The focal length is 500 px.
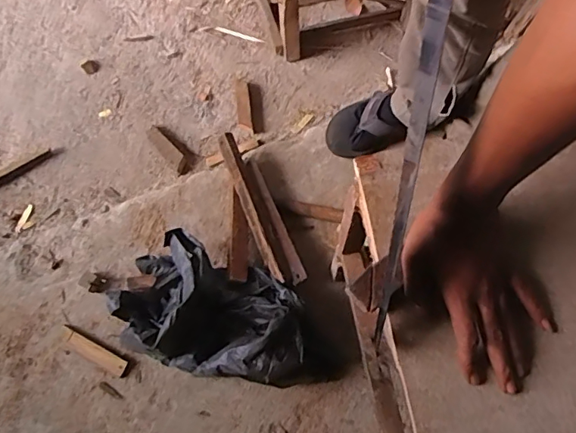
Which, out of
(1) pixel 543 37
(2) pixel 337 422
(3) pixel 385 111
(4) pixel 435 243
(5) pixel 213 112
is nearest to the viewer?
(1) pixel 543 37

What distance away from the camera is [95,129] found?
1.055 m

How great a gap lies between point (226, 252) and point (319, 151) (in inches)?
10.86

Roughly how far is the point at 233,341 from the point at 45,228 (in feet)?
1.446

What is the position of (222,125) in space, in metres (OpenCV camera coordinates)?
(-0.141, -0.196, 1.062)

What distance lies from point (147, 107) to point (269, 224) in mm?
409

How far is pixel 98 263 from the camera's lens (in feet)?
3.002

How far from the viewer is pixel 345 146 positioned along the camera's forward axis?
947 millimetres

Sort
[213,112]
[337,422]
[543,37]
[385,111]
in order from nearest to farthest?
[543,37] < [337,422] < [385,111] < [213,112]

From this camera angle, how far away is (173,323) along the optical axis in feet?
2.555

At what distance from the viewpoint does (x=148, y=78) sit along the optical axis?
1101 mm

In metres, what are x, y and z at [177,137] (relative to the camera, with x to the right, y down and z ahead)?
(-0.233, -0.167, 1.045)

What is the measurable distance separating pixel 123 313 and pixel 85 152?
394 millimetres

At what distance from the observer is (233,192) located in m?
0.934

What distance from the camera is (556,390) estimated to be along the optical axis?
44.0cm

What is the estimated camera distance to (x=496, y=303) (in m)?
0.437

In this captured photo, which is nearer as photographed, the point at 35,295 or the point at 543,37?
the point at 543,37

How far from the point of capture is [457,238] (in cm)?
43.3

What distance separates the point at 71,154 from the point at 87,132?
0.060 m

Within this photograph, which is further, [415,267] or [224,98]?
[224,98]

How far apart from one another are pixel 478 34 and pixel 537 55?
1.612ft

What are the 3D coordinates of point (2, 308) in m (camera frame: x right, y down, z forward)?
(-0.505, 0.162, 0.892)

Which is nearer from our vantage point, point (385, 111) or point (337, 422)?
point (337, 422)
